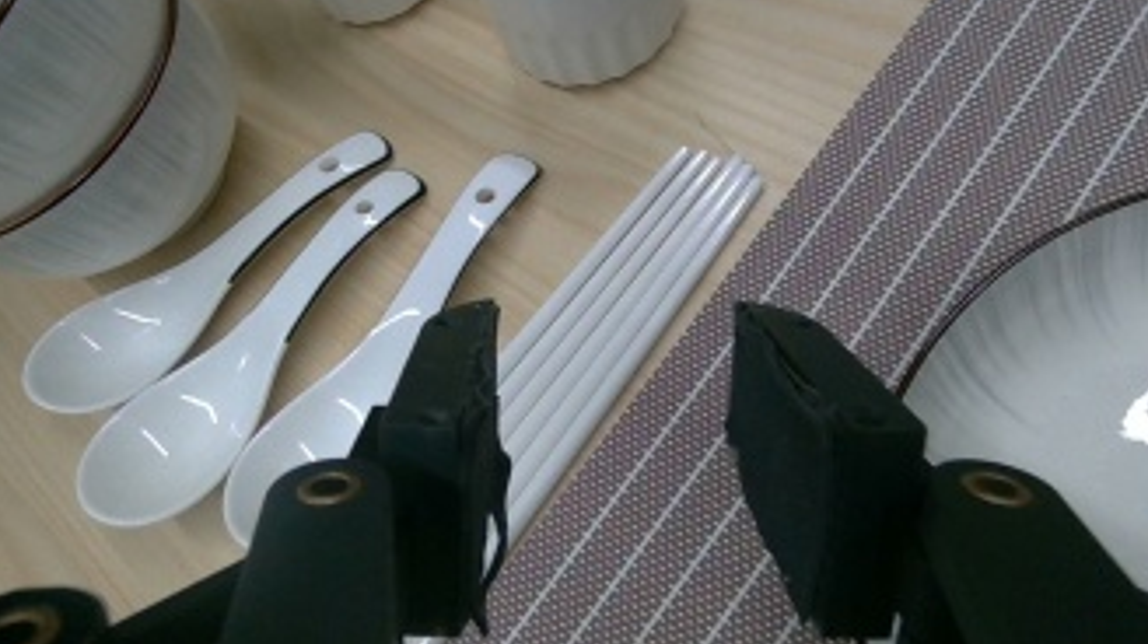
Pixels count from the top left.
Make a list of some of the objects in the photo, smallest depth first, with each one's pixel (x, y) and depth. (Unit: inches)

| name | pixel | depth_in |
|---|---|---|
| white ceramic spoon | [323, 421] | 8.4 |
| white ceramic spoon | [173, 442] | 8.8 |
| white ceramic spoon | [106, 351] | 9.4 |

